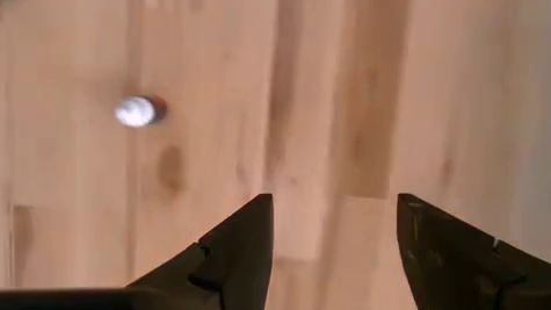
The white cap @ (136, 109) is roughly 2 cm across.
